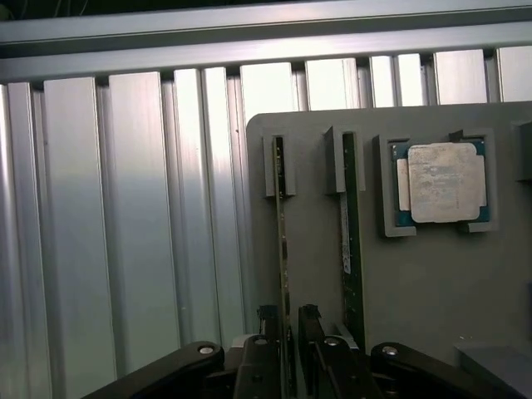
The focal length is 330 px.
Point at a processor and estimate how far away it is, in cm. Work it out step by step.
Pixel: (444, 184)
Opposite edges: (394, 185), (484, 180)
Span in pixels = √((484 − 394)² + (185 − 180)²) = 90 px
Actual span ≈ 5.0 cm
Distance = focal length × actual span / span in pixels = 330 × 5.0 / 90 = 18.3 cm
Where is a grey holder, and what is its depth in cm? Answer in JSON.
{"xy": [416, 283], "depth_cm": 18.8}
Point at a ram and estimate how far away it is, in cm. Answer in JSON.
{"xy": [284, 242], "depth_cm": 18.3}
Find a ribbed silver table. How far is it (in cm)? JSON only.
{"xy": [125, 208], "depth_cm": 19.5}
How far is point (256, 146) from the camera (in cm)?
19.2
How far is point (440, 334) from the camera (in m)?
0.19
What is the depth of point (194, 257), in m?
0.20
